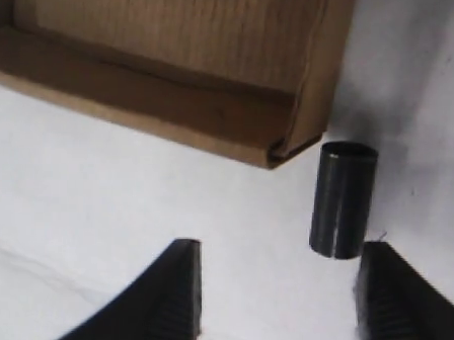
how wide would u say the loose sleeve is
~1.8 centimeters
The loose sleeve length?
~3.9 centimeters
